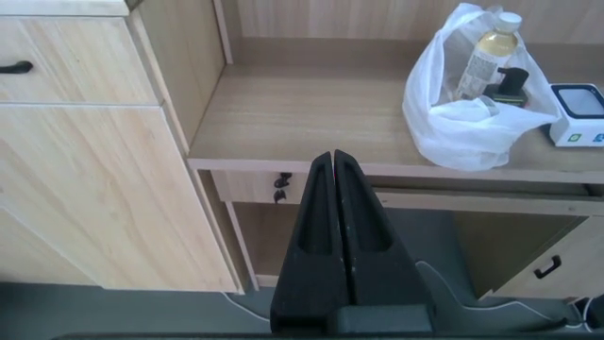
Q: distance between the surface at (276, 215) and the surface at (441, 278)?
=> Approx. 57.3 cm
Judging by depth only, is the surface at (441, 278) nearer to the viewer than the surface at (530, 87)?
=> No
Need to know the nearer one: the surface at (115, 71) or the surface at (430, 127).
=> The surface at (115, 71)
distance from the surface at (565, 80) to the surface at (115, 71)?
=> Approx. 83.6 cm
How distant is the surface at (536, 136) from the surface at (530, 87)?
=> Approx. 8.7 cm
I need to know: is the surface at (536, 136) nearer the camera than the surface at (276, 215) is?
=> Yes
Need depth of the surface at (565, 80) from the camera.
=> Approx. 64.7 cm
